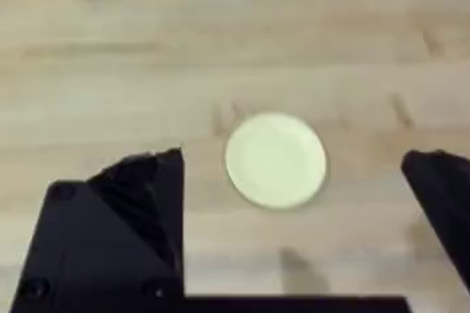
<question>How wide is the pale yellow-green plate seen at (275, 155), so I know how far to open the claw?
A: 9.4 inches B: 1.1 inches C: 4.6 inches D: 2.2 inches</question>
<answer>C</answer>
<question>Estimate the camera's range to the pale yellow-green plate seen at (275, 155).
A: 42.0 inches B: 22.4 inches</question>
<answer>B</answer>
